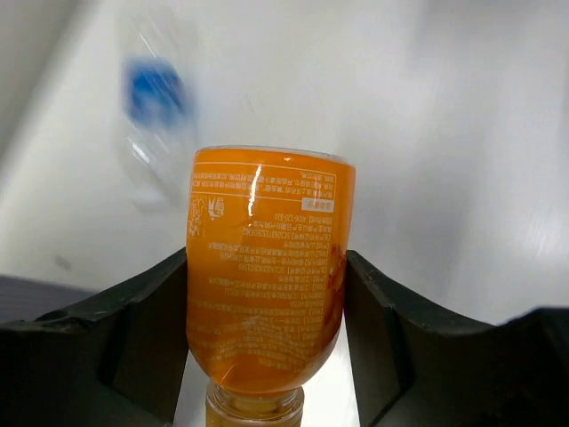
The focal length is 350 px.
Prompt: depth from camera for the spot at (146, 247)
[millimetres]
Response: Roughly 355 mm.

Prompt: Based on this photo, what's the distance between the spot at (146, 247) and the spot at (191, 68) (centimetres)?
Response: Roughly 20.8 cm.

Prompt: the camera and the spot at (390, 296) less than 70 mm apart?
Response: No.

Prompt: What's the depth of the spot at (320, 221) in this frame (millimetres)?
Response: Roughly 114 mm.

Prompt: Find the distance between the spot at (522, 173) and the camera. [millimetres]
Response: Roughly 290 mm.

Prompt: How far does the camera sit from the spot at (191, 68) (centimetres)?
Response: Roughly 39.8 cm.

